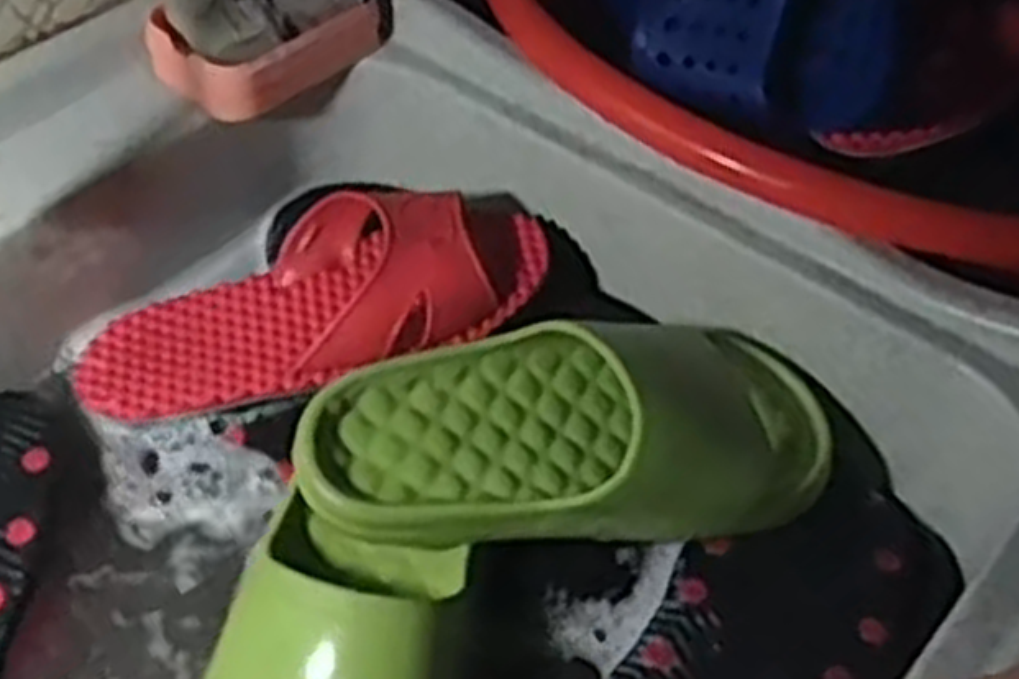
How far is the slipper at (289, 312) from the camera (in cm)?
68.3
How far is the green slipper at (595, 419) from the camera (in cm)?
60.6
